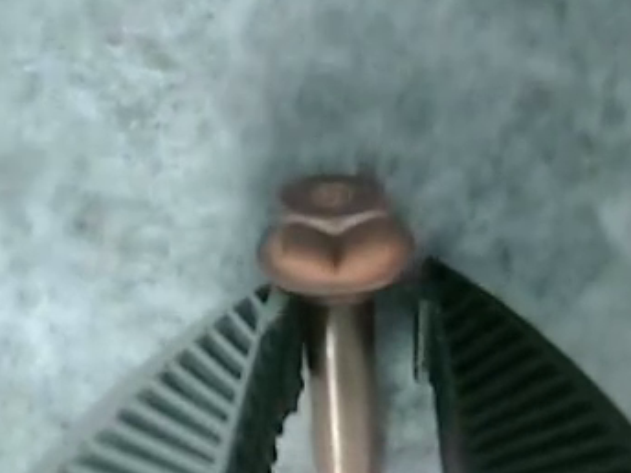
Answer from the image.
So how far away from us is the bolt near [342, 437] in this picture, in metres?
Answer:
0.123m
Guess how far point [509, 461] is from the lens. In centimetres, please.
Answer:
9.0cm
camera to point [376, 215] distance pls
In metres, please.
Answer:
0.108m
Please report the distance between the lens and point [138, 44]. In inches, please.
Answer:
4.5in
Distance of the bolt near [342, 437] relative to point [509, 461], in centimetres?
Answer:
3.8cm
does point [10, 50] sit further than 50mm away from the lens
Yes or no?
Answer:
yes
